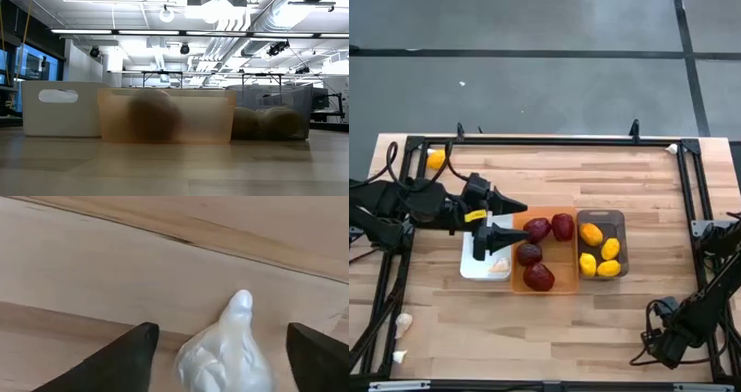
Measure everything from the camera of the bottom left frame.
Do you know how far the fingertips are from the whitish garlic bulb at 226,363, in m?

About 0.023 m from the whitish garlic bulb at 226,363.

